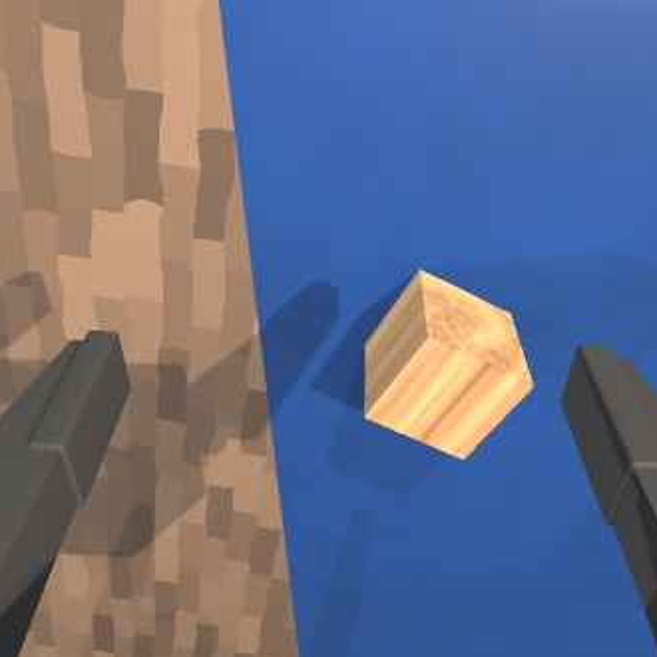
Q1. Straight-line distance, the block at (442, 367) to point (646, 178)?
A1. 76 millimeters

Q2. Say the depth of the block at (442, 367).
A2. 169 millimeters

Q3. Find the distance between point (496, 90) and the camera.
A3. 156 millimeters

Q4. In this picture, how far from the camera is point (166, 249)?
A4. 191 millimeters

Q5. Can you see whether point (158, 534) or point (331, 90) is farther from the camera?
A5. point (158, 534)

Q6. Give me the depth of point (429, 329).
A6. 167 millimeters

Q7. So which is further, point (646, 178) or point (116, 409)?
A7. point (646, 178)

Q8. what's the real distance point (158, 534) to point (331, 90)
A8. 205 millimeters

